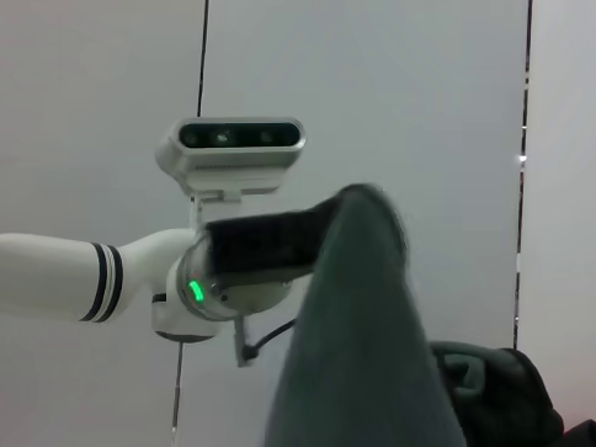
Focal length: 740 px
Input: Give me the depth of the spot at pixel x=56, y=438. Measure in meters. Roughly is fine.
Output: 0.76 metres
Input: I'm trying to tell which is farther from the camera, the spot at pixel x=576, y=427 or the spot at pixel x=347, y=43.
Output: the spot at pixel x=347, y=43
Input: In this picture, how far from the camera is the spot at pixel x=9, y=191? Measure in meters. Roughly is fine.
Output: 0.77 metres
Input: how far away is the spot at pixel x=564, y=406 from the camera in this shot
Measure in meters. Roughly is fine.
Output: 0.80 metres
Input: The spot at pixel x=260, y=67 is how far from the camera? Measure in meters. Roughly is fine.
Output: 0.84 metres
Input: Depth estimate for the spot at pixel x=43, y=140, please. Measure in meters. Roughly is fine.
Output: 0.78 metres
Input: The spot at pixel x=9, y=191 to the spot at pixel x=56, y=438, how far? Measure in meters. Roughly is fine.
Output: 0.25 metres
